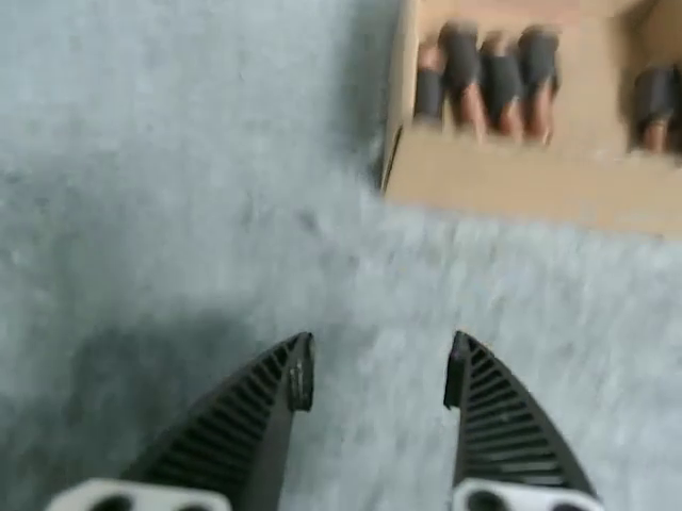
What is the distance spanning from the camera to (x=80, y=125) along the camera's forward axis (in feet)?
0.645

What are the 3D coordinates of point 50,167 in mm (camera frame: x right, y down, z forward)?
(-116, -34, 185)

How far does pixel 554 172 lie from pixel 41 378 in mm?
180

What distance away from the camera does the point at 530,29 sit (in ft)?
0.768

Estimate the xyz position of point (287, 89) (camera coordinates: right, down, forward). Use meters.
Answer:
(-0.030, -0.075, 0.219)

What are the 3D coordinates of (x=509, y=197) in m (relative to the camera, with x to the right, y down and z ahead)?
(0.060, -0.023, 0.185)

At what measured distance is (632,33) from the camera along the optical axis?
0.265 m

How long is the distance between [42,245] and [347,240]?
0.108 meters

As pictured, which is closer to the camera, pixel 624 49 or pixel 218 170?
pixel 218 170

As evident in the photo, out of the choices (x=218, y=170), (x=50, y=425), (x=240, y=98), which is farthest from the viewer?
(x=240, y=98)

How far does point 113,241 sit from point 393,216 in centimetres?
10.4

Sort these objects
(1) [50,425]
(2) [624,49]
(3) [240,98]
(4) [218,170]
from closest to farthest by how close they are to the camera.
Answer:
(1) [50,425] < (4) [218,170] < (3) [240,98] < (2) [624,49]

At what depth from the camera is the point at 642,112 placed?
0.751ft

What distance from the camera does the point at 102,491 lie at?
0.229 ft

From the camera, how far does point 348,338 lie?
0.166 meters

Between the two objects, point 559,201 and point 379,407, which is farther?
point 559,201

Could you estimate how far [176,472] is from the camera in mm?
79

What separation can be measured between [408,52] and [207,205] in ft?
0.304

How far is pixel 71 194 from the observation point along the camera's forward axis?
18.1 centimetres

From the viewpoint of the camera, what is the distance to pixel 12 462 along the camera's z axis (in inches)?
5.44

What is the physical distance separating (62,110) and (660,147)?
0.262 meters

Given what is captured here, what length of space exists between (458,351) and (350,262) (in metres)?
0.071

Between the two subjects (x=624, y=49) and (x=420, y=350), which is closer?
(x=420, y=350)
